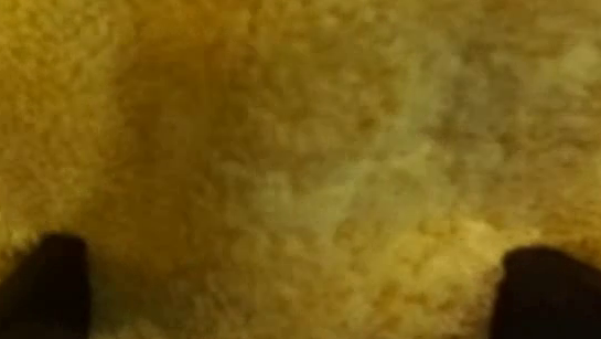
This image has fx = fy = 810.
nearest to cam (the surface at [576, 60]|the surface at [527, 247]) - the surface at [576, 60]
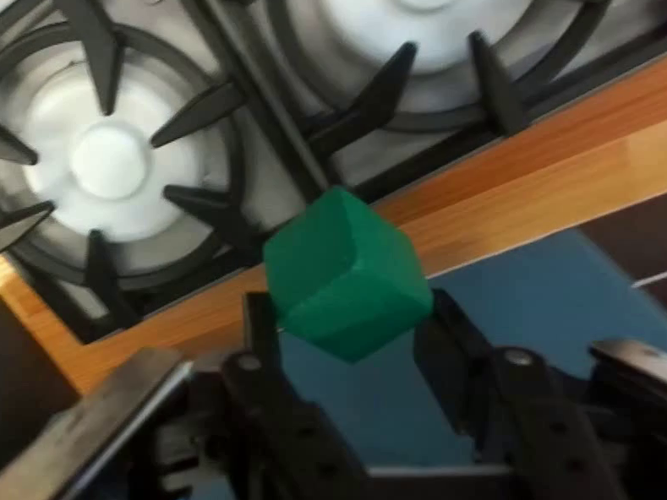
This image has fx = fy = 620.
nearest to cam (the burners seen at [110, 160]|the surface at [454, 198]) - the burners seen at [110, 160]
